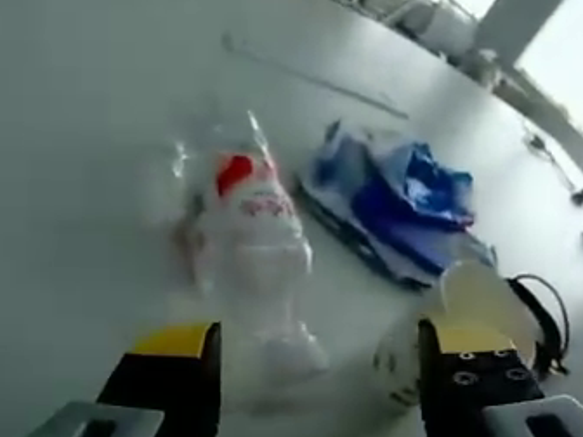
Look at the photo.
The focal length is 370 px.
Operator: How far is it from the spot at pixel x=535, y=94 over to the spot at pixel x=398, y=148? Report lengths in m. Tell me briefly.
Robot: Roughly 2.616 m in a straight line.
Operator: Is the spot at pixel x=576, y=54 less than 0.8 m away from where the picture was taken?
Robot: No
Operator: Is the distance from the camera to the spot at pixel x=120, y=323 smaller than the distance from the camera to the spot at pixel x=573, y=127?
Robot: Yes
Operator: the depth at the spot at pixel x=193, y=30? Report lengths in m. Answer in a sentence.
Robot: That's 0.381 m.
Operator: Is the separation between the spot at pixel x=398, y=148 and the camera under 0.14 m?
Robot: No
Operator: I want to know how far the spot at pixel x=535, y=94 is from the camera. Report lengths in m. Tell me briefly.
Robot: Roughly 2.145 m.
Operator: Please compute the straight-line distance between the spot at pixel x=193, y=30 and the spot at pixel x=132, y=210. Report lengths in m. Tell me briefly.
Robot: Looks like 0.281 m.
